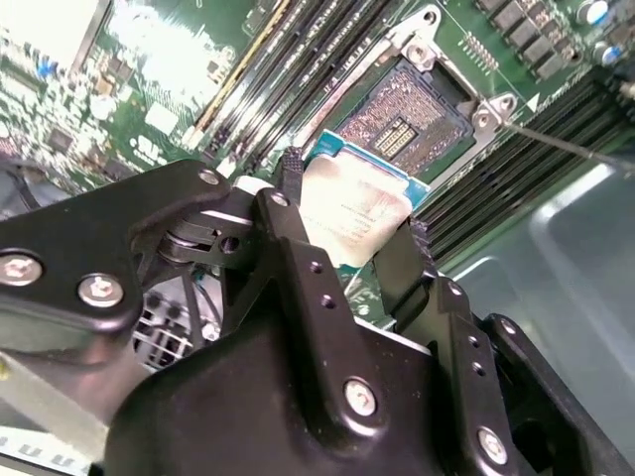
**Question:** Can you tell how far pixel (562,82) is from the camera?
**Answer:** 18.1 cm

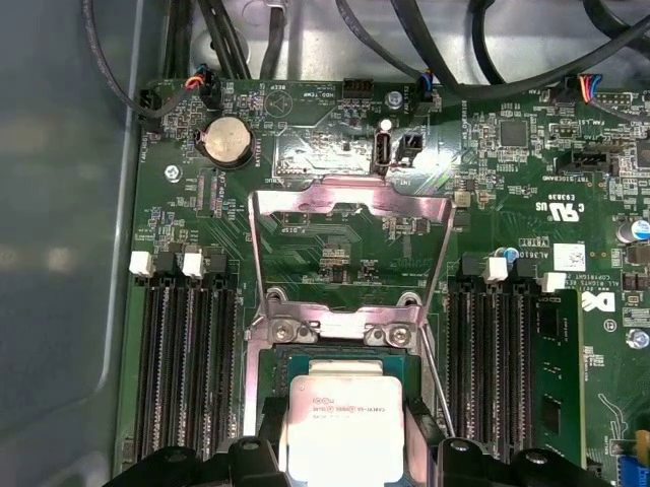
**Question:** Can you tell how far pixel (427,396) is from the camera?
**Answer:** 16.1 cm

